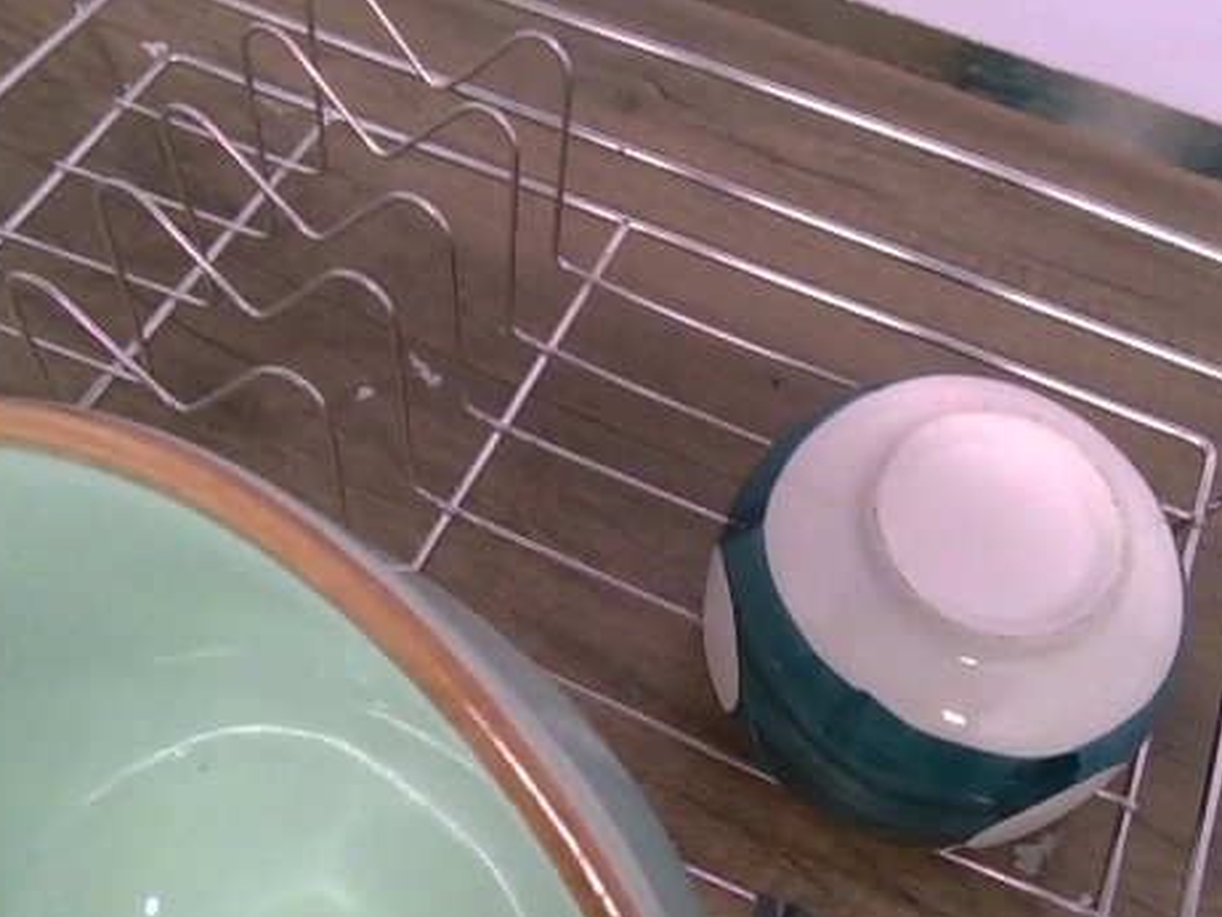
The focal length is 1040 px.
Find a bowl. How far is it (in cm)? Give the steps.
Position in the image: (947, 594)
Endpoints: (729, 522), (1165, 697)
Size in pixels = sqrt((1165 - 729)**2 + (697 - 522)**2) = 470 px
Actual size ~ 10.2 cm
Depth = focal length * actual size / size in pixels = 1040 * 10.2 / 470 = 22.6 cm
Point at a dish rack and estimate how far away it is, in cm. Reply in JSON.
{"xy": [394, 227], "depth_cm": 35.7}
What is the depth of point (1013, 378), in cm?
34.6
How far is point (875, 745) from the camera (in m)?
0.21
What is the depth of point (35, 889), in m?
0.11
